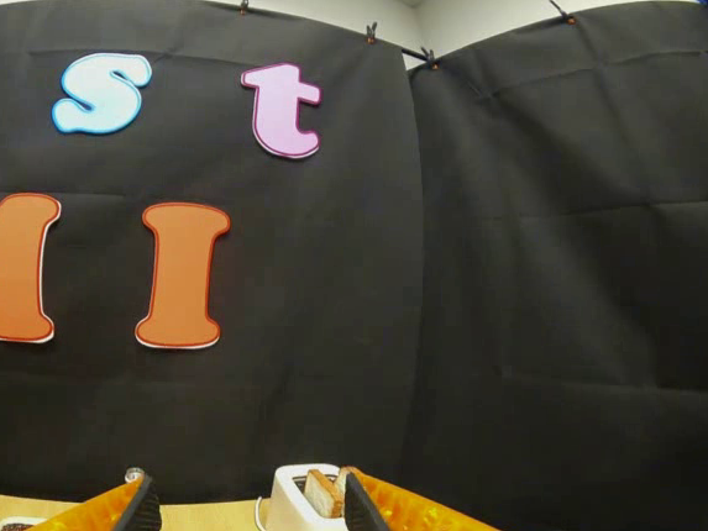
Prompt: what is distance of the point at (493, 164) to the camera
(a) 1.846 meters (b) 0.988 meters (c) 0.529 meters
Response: b

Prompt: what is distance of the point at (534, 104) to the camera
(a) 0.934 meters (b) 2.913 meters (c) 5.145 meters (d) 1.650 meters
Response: a

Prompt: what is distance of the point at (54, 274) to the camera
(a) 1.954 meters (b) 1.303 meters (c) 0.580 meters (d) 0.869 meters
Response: c

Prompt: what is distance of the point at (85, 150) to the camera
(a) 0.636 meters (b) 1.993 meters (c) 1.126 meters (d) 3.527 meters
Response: a

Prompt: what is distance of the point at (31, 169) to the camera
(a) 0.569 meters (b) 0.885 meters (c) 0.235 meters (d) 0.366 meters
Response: a

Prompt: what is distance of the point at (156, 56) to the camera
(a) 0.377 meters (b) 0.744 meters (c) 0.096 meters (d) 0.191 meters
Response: b

